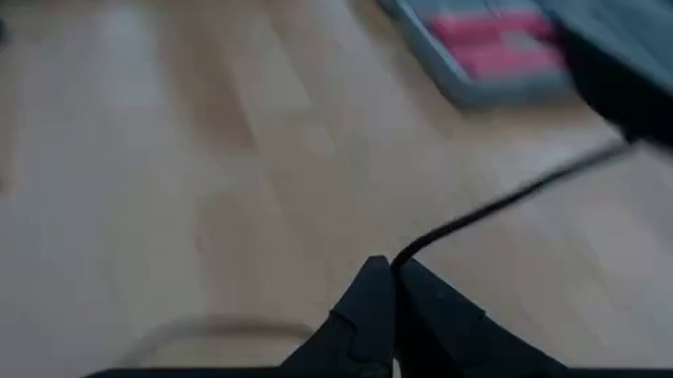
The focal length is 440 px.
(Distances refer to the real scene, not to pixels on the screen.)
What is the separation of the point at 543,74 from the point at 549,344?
0.173 meters

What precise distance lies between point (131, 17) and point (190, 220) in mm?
223

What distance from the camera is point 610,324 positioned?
0.187 metres

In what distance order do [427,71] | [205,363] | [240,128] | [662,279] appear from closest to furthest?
[205,363], [662,279], [240,128], [427,71]

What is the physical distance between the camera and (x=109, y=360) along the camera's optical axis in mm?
173

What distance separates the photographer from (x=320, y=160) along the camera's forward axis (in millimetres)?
253

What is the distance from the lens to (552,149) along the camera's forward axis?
0.265 metres

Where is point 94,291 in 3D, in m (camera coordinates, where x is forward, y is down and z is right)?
(0.194, 0.045, -0.105)

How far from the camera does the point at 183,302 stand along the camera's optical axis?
191 millimetres

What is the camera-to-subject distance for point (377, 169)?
24.9 cm

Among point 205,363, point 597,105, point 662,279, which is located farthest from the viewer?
point 662,279

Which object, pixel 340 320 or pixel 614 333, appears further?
pixel 614 333

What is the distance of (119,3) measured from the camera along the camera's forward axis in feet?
1.223

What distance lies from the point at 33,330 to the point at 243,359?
0.287 feet

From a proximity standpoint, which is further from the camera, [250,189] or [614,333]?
[250,189]

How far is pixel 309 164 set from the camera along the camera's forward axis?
0.250m

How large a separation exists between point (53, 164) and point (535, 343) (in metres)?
0.259

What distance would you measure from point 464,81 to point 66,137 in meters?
0.238

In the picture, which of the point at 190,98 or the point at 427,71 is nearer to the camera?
the point at 190,98

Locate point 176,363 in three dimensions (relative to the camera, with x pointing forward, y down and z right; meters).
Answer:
(0.173, 0.068, -0.062)

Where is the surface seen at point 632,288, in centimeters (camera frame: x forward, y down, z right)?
(20.0, 4.7, 13.8)

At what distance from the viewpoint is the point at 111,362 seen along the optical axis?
173 mm

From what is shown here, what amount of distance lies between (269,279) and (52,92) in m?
0.205
